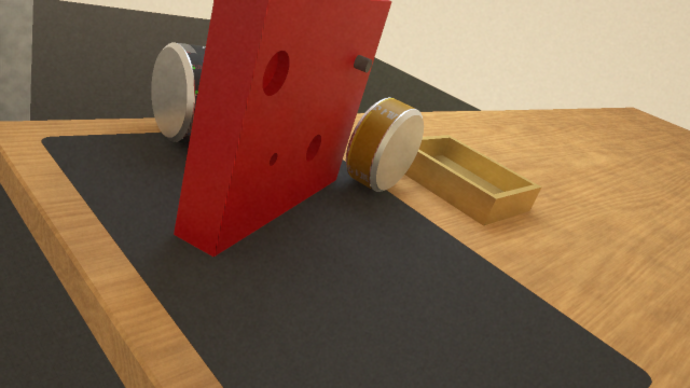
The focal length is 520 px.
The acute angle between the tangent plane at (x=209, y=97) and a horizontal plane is 90 degrees.
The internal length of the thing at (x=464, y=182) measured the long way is 11.6 centimeters.
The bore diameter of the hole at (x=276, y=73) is 2.8 centimeters.
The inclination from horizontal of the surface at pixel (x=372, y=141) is 73 degrees.
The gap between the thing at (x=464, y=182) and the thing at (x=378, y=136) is 2.0 centimeters.
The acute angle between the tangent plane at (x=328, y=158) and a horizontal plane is 90 degrees.
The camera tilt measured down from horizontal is 25 degrees.
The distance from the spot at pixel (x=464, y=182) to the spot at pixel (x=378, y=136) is 11.3 centimeters.
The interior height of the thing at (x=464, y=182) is 2.4 centimeters.
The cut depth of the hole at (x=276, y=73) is 0.9 centimeters.
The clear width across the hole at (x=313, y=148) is 2.3 centimeters.
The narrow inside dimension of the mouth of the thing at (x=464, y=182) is 8.6 centimeters.
